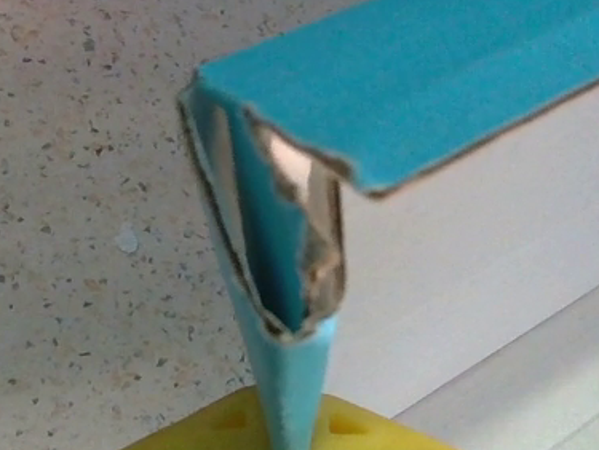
Q: Let me know the depth of pixel (486, 315). No need to be exact. Answer in a sentence.
A: Pixel (486, 315) has a depth from the camera of 16 cm.
Q: How far is it from pixel (43, 388) over to pixel (289, 409)? No need to be exact. Answer in a sentence.
A: Going straight from pixel (43, 388) to pixel (289, 409) covers 14 cm.
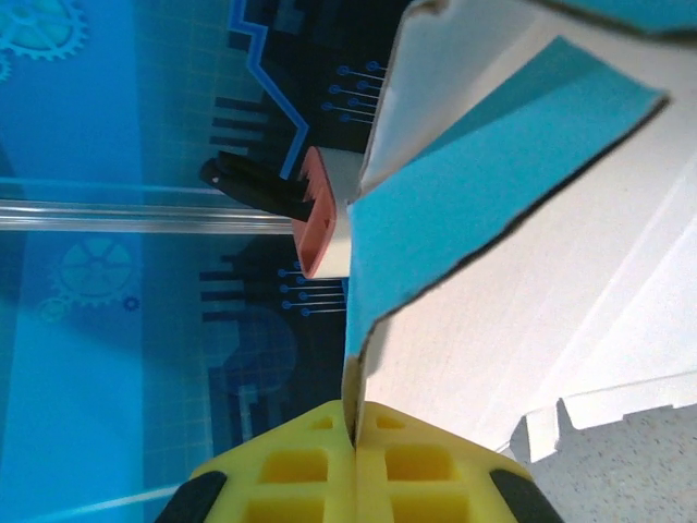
Q: Let me know the depth of pixel (98, 35). No need to be exact. Answer in a sentence.
A: Pixel (98, 35) has a depth from the camera of 51 cm.
Q: How far is it from pixel (224, 223) over to pixel (161, 441)? No need to be exact. Answer in a sentence.
A: Going straight from pixel (224, 223) to pixel (161, 441) covers 43 cm.
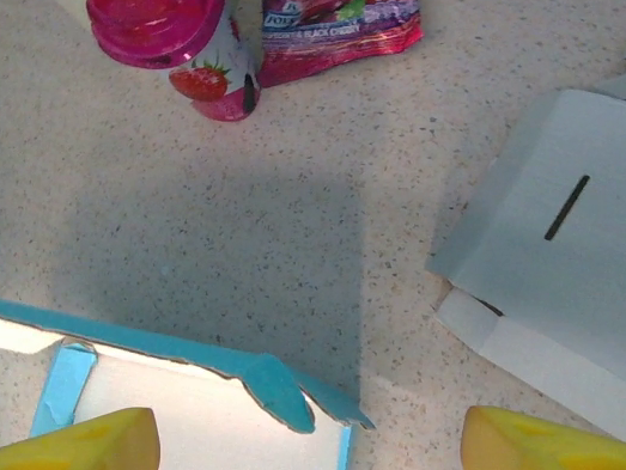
Q: Let me know the depth of pixel (226, 397). No need to be exact. Answer in a sentence.
A: Pixel (226, 397) has a depth from the camera of 30 cm.
Q: How far is it from pixel (506, 61) over to pixel (299, 297)? No need to be exact. Answer in a sentence.
A: Going straight from pixel (506, 61) to pixel (299, 297) covers 21 cm.
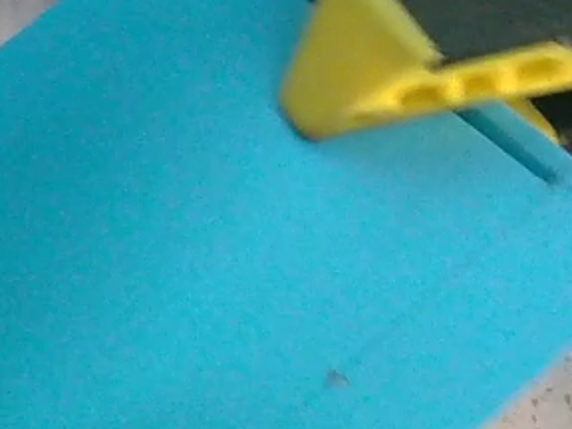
Q: Let me know the depth of pixel (253, 267). No need to be exact. Answer in a sentence.
A: Pixel (253, 267) has a depth from the camera of 17 cm.
Q: How far is it from pixel (36, 165) over to pixel (477, 82)? No need to be exact. Answer in a sentence.
A: Going straight from pixel (36, 165) to pixel (477, 82) covers 10 cm.
